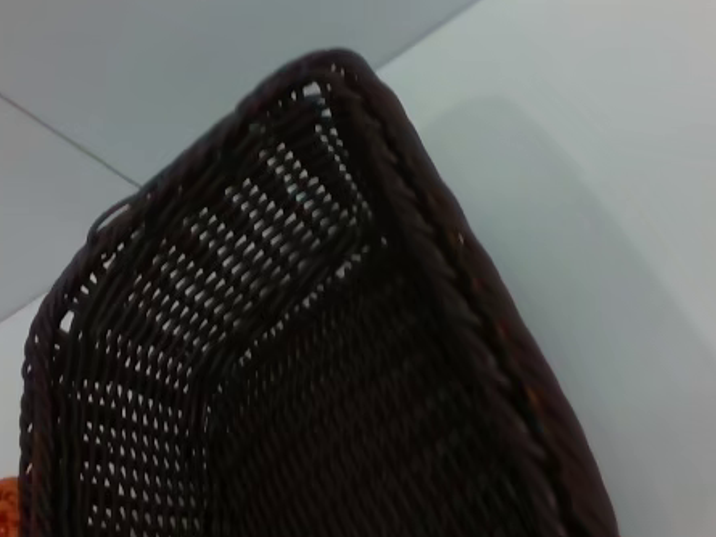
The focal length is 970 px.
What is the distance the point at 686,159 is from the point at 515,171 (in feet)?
0.265

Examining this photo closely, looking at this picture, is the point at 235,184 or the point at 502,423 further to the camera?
the point at 235,184

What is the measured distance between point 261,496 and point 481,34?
0.842 ft

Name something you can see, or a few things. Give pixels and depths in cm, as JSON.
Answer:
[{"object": "brown basket", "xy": [314, 412], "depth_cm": 41.5}]

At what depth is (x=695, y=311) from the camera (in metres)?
0.337

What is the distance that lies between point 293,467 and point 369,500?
48mm

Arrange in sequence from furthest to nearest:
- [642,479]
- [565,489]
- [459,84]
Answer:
[459,84], [642,479], [565,489]

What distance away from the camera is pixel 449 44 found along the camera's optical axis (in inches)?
20.38

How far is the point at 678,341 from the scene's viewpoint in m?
0.335

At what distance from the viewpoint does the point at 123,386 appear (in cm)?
43.7

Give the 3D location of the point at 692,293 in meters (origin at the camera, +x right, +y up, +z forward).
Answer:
(0.115, -0.008, 0.341)

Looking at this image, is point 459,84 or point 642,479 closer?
point 642,479

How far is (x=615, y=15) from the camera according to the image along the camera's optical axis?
17.39 inches

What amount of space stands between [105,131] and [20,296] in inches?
7.46

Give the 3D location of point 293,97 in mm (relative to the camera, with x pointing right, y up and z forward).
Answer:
(-26, 69, 389)

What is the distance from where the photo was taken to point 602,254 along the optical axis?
0.376 meters

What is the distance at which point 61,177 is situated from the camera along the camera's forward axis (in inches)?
24.29

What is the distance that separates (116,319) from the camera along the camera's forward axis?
0.441 metres
